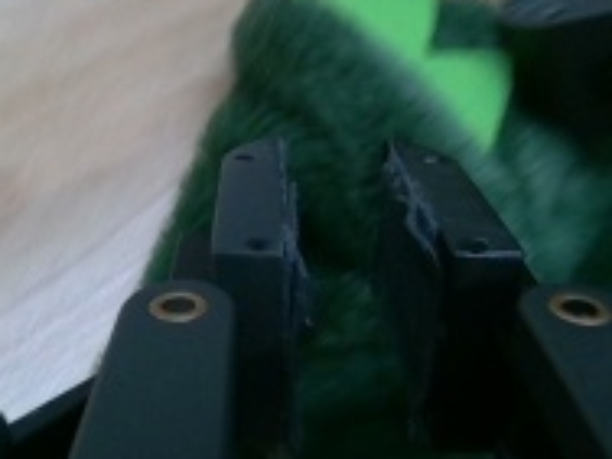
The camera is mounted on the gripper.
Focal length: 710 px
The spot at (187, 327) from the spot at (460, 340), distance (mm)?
30 mm
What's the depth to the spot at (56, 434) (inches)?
2.7 in
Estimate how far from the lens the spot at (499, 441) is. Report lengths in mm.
80 mm
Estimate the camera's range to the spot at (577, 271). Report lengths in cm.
11.1 cm
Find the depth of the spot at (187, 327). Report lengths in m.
0.067 m
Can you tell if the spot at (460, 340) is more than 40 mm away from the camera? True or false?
True
